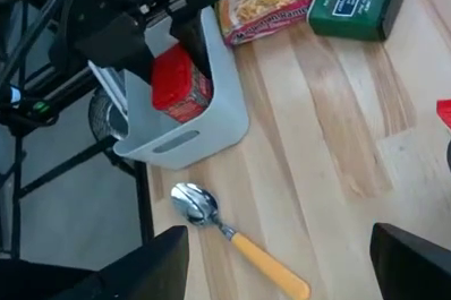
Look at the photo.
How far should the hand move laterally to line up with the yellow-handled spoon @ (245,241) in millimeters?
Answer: 19 millimetres to the left.
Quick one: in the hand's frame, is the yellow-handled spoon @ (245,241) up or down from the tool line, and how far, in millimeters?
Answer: 132 millimetres down.
